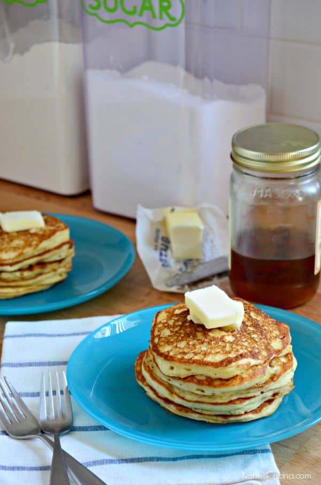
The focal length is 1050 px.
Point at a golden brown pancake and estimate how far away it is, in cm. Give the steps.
Pixel: (217, 366)
Edge pixels: (135, 364), (294, 368)
Span in pixels = sqrt((294 - 135)^2 + (368 - 364)^2) = 159 px
Physical span ≈ 10.9 cm
Depth = focal length * physical span / span in pixels = 1050 * 10.9 / 159 = 72.0 cm
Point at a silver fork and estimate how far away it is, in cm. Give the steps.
Pixel: (56, 423)
Edge pixels: (48, 371), (59, 484)
Span in pixels = sqrt((59 - 48)^2 + (484 - 371)^2) = 114 px
Physical span ≈ 7.9 cm
Depth = focal length * physical span / span in pixels = 1050 * 7.9 / 114 = 72.8 cm
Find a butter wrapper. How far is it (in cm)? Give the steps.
Pixel: (162, 251)
Edge pixels: (137, 249), (228, 242)
Span in pixels = sqrt((228 - 137)^2 + (249 - 242)^2) = 91 px
Physical span ≈ 8.7 cm
Depth = focal length * physical span / span in pixels = 1050 * 8.7 / 91 = 100.4 cm
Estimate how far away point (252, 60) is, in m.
1.016
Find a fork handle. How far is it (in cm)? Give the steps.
Pixel: (75, 467)
Edge pixels: (39, 434), (105, 484)
Span in pixels = sqrt((105 - 39)^2 + (484 - 434)^2) = 83 px
Physical span ≈ 5.4 cm
Depth = focal length * physical span / span in pixels = 1050 * 5.4 / 83 = 68.3 cm
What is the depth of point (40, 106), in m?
1.088
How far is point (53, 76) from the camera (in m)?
1.055
